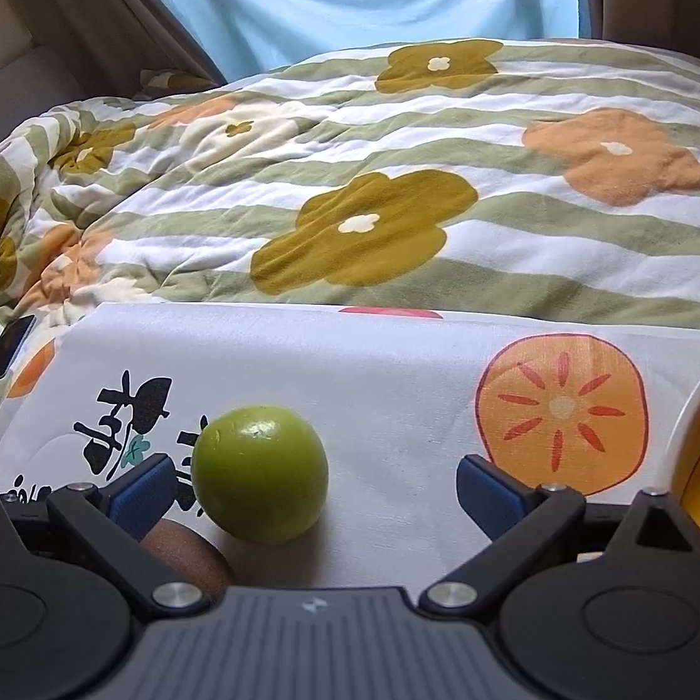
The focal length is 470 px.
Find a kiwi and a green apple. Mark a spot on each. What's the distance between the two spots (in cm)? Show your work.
Kiwi: at (187, 553), depth ≈ 16.3 cm
Green apple: at (261, 473), depth ≈ 16.6 cm
Offset across the image ≈ 4.4 cm
Depth offset = 16.6 − 16.3 = 0.3 cm
Total distance = √(offset across the image² + depth offset²) = √(4.4² + 0.3²) = 4.4 cm
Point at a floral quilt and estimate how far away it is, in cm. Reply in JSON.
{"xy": [369, 170], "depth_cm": 67.4}
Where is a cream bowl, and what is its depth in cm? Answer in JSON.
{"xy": [695, 415], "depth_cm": 12.8}
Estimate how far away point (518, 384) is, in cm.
20.0
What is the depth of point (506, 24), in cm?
103.6
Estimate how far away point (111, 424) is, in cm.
26.3
